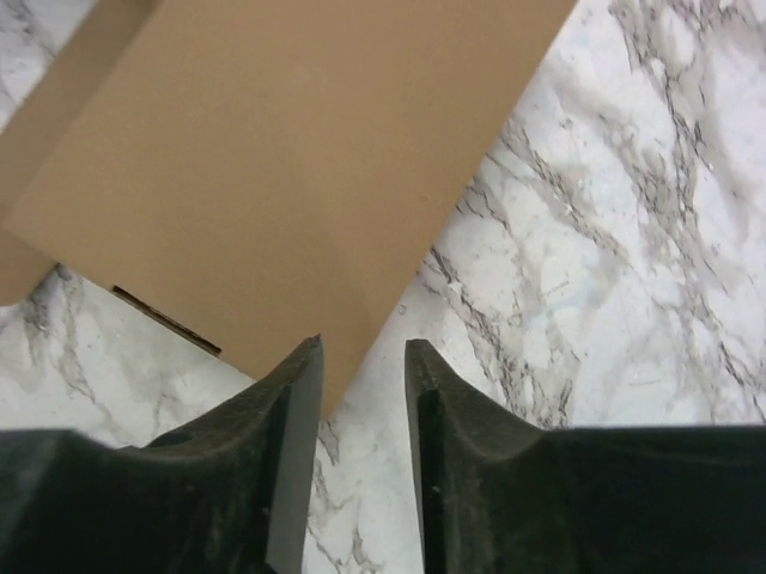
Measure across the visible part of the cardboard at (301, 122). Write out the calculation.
Actual size ≈ 17.8 cm
Edge pixels: (141, 28), (449, 210)
Apparent size = √((449 - 141)² + (210 - 28)²) = 358 px
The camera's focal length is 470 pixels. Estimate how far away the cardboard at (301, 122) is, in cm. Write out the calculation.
Depth = focal length · actual size / apparent size = 470 · 17.8 / 358 = 23.4 cm
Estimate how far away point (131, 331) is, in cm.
28.1
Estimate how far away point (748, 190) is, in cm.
31.8
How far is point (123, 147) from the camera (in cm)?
22.6
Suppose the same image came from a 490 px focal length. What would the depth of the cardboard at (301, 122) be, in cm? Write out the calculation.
Depth = focal length · actual size / apparent size = 490 · 17.8 / 358 = 24.4 cm
